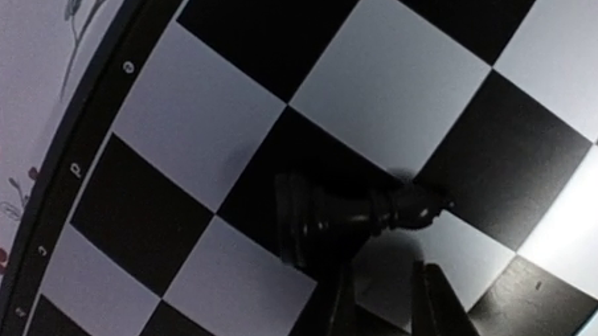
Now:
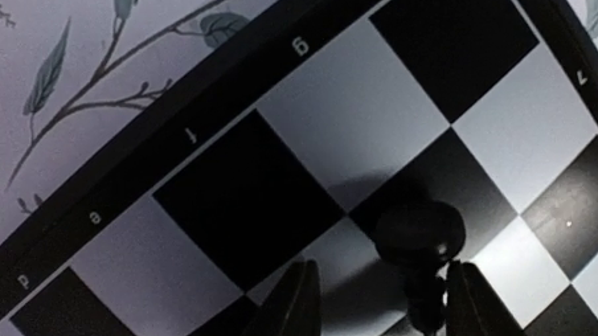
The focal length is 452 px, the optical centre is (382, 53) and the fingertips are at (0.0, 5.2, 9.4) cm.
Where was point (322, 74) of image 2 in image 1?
out of view
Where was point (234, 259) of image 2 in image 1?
[271, 65]
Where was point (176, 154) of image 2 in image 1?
out of view
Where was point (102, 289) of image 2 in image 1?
[147, 146]
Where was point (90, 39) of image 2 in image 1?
out of view
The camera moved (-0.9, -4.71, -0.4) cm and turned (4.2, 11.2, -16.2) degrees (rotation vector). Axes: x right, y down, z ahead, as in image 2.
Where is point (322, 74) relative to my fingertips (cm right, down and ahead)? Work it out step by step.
Match in image 1: out of view, so can't triangulate
Estimated depth ≈ 9.7 cm
Right of the camera = (x - centre x) × depth / focal length = (322 - 382) × 9.7 / 452 = -1.3 cm
Down from the camera = (y - centre y) × depth / focal length = (74 - 53) × 9.7 / 452 = 0.5 cm
From the fingertips = (right, down, depth) - fingertips = (-1.3, 0.5, 9.7) - (0.0, 5.2, 9.4) = (-1.3, -4.7, 0.3) cm
If I closed now, would that point be between the fingertips? no
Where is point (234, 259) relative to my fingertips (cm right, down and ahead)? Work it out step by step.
Match in image 1: (271, 65)
Lens distortion: too large to triangulate
Estimated depth ≈ 9.2 cm
Right of the camera ≈ -3.4 cm
Down from the camera ≈ 4.7 cm
From the fingertips = (right, down, depth) - fingertips = (-3.4, 4.7, 9.2) - (0.0, 5.2, 9.4) = (-3.4, -0.5, -0.2) cm
If I closed now, would that point be between the fingertips? maybe
